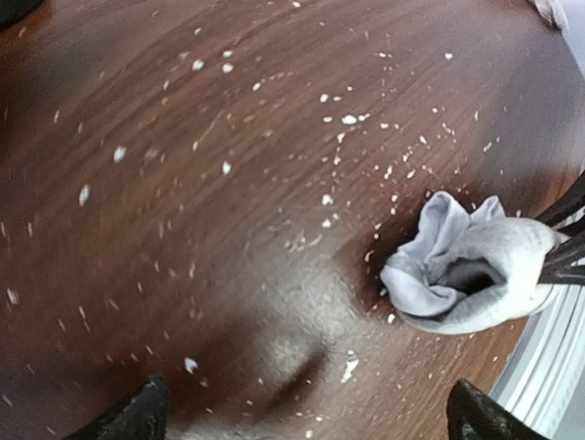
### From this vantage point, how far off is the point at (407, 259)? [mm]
Roughly 133 mm from the viewpoint.

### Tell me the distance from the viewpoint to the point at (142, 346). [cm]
Approximately 10.0 cm.

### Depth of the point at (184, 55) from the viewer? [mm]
Roughly 116 mm from the viewpoint.

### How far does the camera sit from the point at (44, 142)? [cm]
Roughly 9.3 cm from the viewpoint.

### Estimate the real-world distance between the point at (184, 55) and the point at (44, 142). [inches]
Best guess: 2.5 in.

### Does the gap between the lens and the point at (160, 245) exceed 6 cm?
Yes.

